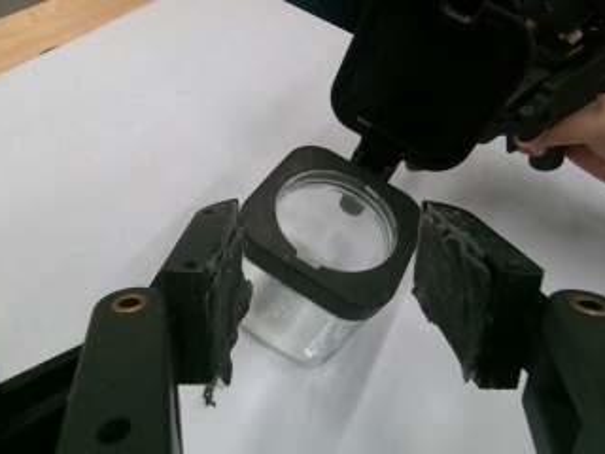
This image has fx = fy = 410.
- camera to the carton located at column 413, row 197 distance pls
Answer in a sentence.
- This photo doesn't show any carton.
